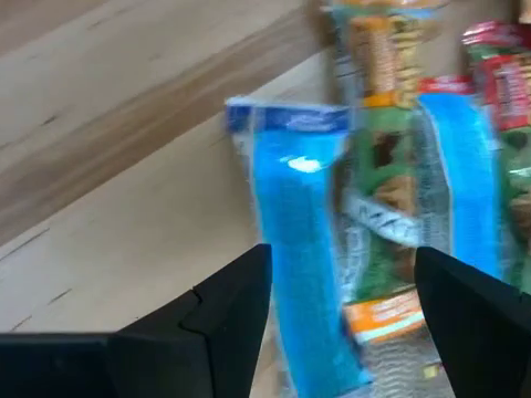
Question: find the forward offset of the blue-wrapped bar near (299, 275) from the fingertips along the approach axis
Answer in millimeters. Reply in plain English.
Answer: The blue-wrapped bar near (299, 275) lies ahead of the gripper tips, along the gripper axis, by 16 millimeters.

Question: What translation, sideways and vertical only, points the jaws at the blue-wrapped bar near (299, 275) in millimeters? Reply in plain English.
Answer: You point straight at the blue-wrapped bar near (299, 275) after moving 17 millimeters to the left and 14 millimeters down.

